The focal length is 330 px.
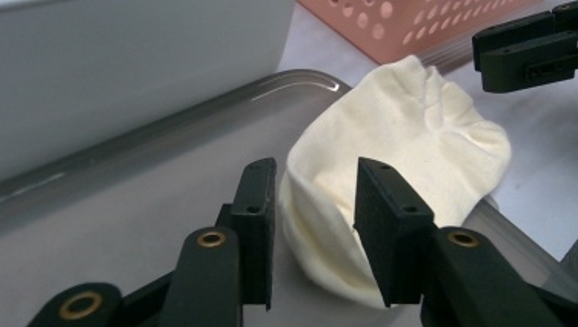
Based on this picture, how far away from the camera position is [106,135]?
0.15 meters

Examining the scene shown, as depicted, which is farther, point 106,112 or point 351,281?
point 106,112

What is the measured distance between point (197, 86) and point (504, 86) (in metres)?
0.17

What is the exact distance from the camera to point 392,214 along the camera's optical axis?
0.07m

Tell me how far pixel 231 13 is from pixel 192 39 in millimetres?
21

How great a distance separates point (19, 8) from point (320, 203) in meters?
0.11

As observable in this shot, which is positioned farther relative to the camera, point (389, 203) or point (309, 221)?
point (309, 221)

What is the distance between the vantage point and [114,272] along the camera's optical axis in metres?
0.13

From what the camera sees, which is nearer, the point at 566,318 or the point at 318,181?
the point at 566,318

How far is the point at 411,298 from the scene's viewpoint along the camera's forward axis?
3.05 inches

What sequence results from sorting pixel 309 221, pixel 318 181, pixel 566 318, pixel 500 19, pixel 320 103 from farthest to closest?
pixel 500 19, pixel 320 103, pixel 318 181, pixel 309 221, pixel 566 318

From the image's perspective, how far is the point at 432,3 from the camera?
21.3cm

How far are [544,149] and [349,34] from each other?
150 millimetres

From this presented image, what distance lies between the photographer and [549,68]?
17.4 cm

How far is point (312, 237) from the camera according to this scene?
0.11 meters

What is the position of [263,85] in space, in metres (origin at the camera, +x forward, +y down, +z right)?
(0.202, -0.047, -0.015)

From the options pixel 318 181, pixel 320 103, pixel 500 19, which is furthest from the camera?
pixel 500 19

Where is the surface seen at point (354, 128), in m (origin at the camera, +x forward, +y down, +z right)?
(0.155, -0.016, 0.030)

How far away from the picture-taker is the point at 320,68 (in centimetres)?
22.9

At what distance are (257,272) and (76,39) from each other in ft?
0.34

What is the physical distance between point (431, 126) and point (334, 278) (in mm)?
104

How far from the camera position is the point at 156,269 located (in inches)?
5.17

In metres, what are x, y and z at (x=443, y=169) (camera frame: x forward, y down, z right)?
(0.165, 0.003, 0.076)
